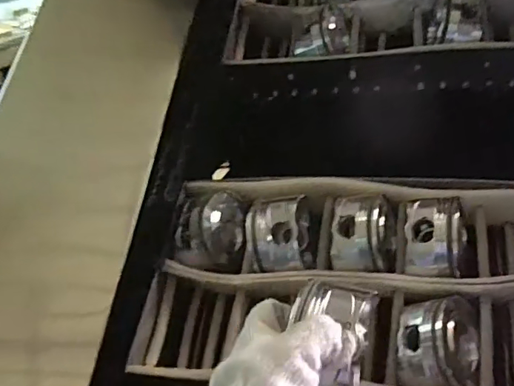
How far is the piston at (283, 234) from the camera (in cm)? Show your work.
Opposite edges: (280, 198), (280, 272)
Actual size ≈ 7.8 cm
Apparent size = 272 − 198 = 74 px
Focal length ≈ 510 px
Distance = focal length × actual size ÷ apparent size = 510 × 7.8 ÷ 74 = 53.8 cm
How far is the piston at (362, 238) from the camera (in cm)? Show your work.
Opposite edges: (364, 196), (364, 272)
Actual size ≈ 7.6 cm
Apparent size = 272 − 196 = 76 px
Distance = focal length × actual size ÷ apparent size = 510 × 7.6 ÷ 76 = 51.0 cm
